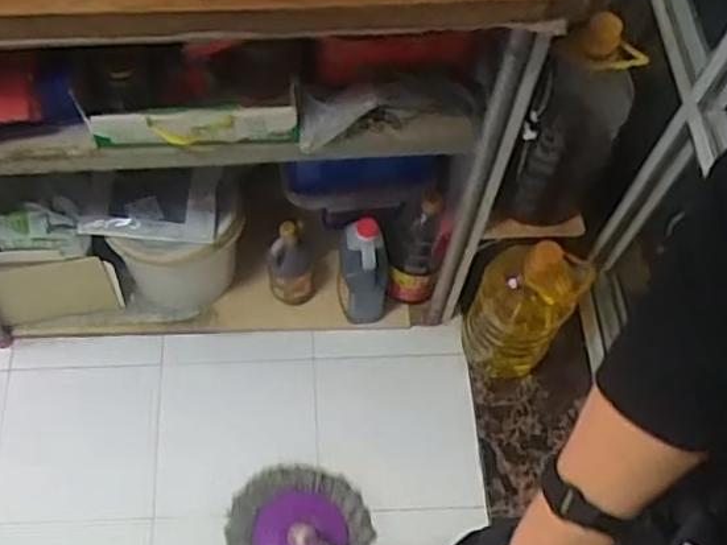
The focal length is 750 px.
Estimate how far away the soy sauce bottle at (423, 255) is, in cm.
139.4
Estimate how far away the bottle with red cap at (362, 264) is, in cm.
138.9
